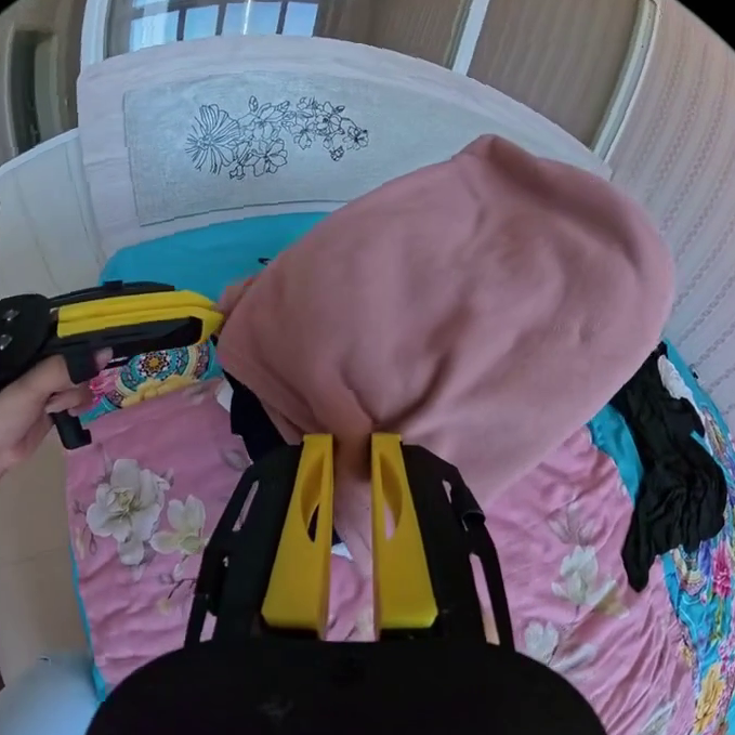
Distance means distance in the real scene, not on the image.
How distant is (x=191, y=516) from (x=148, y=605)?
11.4 cm

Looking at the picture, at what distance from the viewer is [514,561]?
30.3 centimetres

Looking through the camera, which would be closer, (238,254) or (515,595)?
(515,595)

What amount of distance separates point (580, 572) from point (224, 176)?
0.985m

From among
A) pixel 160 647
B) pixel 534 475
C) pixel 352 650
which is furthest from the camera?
pixel 534 475

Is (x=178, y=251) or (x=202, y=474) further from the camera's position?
(x=178, y=251)

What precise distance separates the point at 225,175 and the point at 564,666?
1.067 meters

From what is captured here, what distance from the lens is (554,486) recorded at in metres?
0.378

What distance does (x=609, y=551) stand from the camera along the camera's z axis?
32.5 cm

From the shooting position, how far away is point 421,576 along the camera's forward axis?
58 mm

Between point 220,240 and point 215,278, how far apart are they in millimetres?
140

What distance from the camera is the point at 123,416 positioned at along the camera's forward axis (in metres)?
0.340

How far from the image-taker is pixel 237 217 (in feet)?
2.189

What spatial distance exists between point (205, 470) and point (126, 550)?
138mm

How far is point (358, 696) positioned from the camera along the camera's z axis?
0.097 ft

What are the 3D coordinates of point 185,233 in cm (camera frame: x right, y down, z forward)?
(-41.9, -34.1, 62.8)

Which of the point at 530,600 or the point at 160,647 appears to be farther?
the point at 530,600

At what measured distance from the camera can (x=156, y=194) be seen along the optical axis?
21.34 inches

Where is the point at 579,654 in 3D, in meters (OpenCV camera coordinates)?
(0.302, 0.356, 0.224)

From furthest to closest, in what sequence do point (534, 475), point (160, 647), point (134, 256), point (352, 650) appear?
point (134, 256)
point (534, 475)
point (160, 647)
point (352, 650)

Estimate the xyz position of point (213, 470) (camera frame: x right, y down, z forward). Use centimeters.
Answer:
(-17.9, 11.3, 30.9)

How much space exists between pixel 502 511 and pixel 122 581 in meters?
0.476

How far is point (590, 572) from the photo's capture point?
0.983 feet
